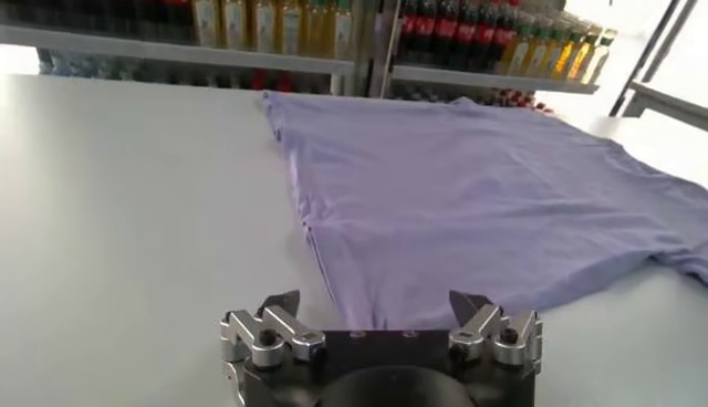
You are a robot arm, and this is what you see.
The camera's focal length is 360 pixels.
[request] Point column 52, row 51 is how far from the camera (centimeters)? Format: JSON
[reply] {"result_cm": 107.0}
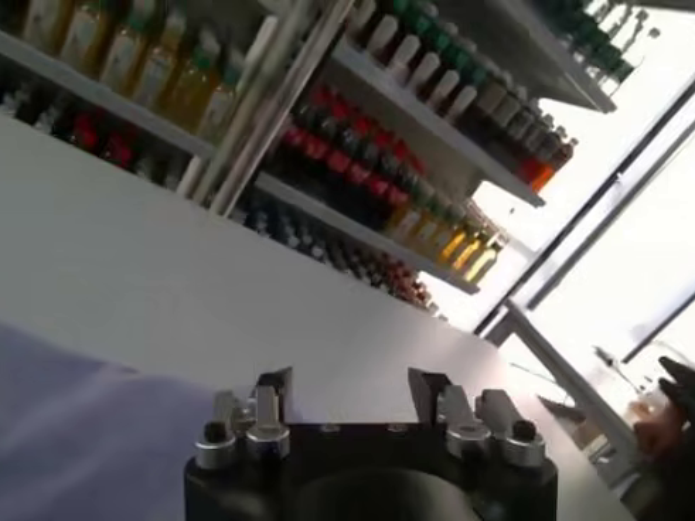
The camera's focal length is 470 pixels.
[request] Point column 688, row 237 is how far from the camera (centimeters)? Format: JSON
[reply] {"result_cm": 281.8}
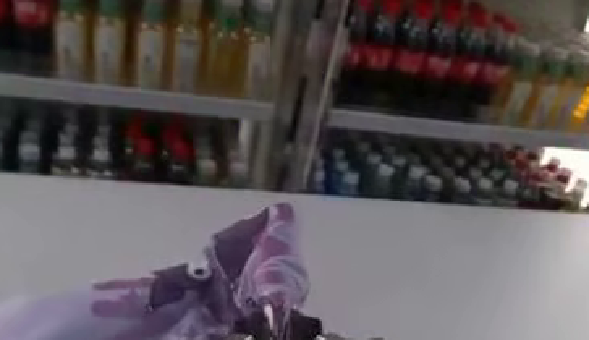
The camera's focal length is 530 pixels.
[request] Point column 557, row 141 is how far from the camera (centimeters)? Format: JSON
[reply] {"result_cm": 133.7}
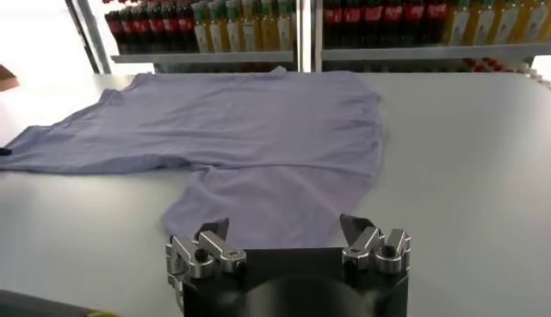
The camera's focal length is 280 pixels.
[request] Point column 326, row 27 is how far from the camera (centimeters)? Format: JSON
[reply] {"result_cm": 107.6}
